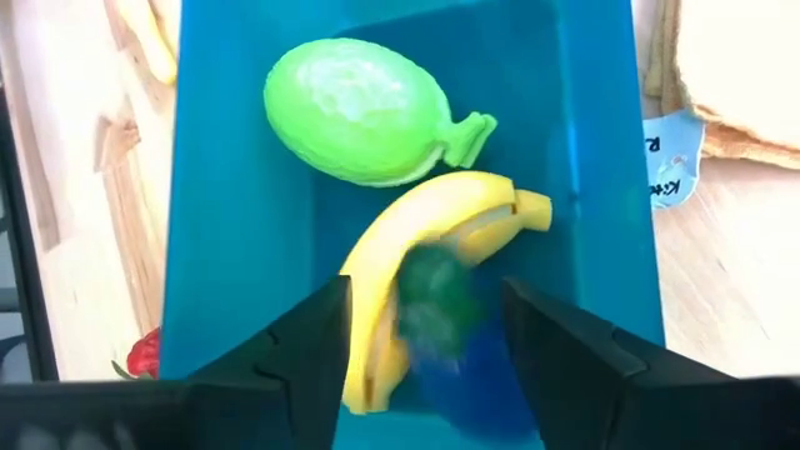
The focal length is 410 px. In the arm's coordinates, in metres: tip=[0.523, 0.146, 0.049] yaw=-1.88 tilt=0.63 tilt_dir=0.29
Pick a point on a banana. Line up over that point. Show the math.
Banana: pixel (373, 265)
Spot straight below the gripper: (439, 292)
Error right in the image ≈ -0.017 m
Error up in the image ≈ 0.007 m
Image right, in the arm's axes = (cos(yaw), sin(yaw)) = (cos(-1.88), sin(-1.88)) = (-0.304, -0.953)
Image up, in the arm's axes = (-sin(yaw), cos(yaw)) = (0.953, -0.304)
Move = error right × image right + error up × image up = -0.017 × (-0.304, -0.953) + 0.007 × (0.953, -0.304) = (0.012, 0.014) m
New position = tip + move = (0.523, 0.146) + (0.012, 0.014) = (0.535, 0.160) m
Distance to move = √(0.012² + 0.014²) = 0.018 m
Lined up before moving (within 0.02 m)? 0.018 < 0.02, so yes
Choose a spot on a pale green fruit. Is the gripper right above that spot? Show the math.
Pale green fruit: pixel (356, 114)
Spot straight below the gripper: (439, 292)
Error right in the image ≈ -0.027 m
Error up in the image ≈ 0.055 m
Image right, in the arm's axes = (cos(yaw), sin(yaw)) = (cos(-1.88), sin(-1.88)) = (-0.304, -0.953)
Image up, in the arm's axes = (-sin(yaw), cos(yaw)) = (0.953, -0.304)
Move = error right × image right + error up × image up = -0.027 × (-0.304, -0.953) + 0.055 × (0.953, -0.304) = (0.061, 0.009) m
New position = tip + move = (0.523, 0.146) + (0.061, 0.009) = (0.584, 0.155) m
Distance to move = √(0.061² + 0.009²) = 0.062 m
Lined up (within 0.02 m)? 0.062 ≥ 0.02, so no
